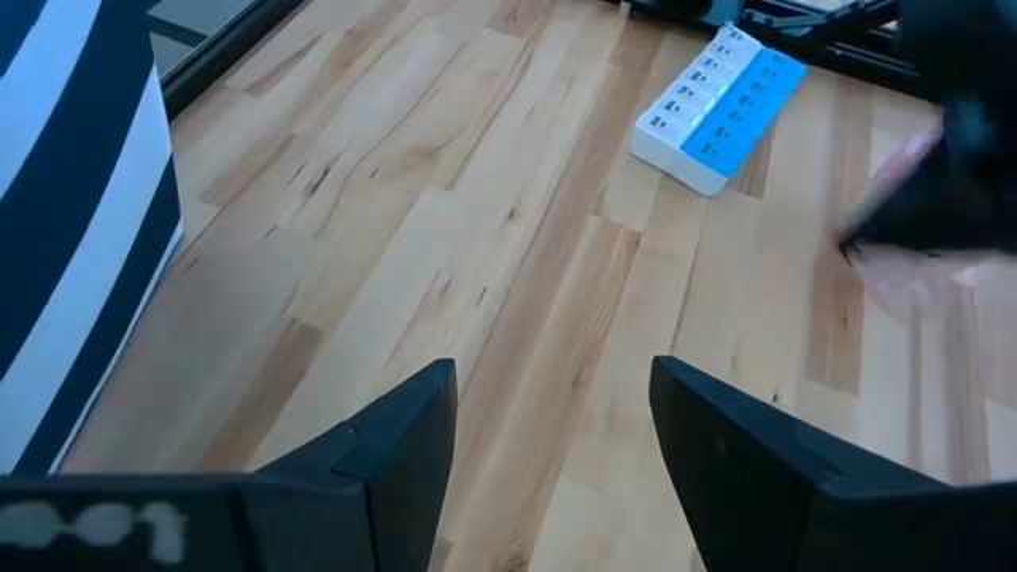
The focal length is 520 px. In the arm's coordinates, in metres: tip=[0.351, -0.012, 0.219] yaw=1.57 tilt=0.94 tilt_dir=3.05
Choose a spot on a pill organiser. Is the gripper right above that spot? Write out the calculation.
Pill organiser: at (715, 105)
Where the gripper would land: (484, 540)
Offset right in the image: about 0.193 m
Offset up in the image: about 0.345 m
Image right, in the arm's axes = (cos(yaw), sin(yaw)) = (cos(1.57), sin(1.57)) = (0.001, 1.000)
Image up, in the arm's axes = (-sin(yaw), cos(yaw)) = (-1.000, 0.001)
Move = offset right * image right + offset up * image up = 0.193 * (0.001, 1.000) + 0.345 * (-1.000, 0.001) = (-0.345, 0.193) m
Target = tip + move = (0.351, -0.012) + (-0.345, 0.193) = (0.006, 0.181) m
Length of the move = sqrt((-0.345)^2 + 0.193^2) = 0.395 m
Lined up (within 0.02 m)? 0.395 >= 0.02, so no
